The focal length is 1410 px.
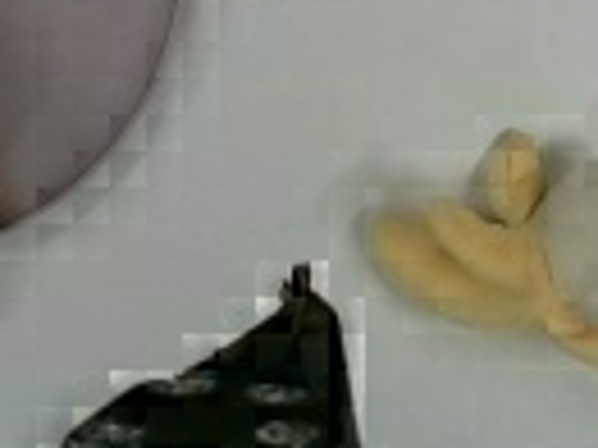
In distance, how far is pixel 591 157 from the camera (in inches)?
21.66

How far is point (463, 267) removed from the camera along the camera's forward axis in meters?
0.541

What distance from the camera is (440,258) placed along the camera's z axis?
54.3cm

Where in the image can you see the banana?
(513, 253)

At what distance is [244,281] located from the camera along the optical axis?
1.771 feet

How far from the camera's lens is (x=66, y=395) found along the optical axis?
538 mm

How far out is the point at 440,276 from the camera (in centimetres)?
54.3

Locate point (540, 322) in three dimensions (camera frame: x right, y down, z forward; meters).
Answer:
(0.093, 0.037, 0.549)

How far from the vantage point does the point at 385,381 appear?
1.832 ft

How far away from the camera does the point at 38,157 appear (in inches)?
20.58
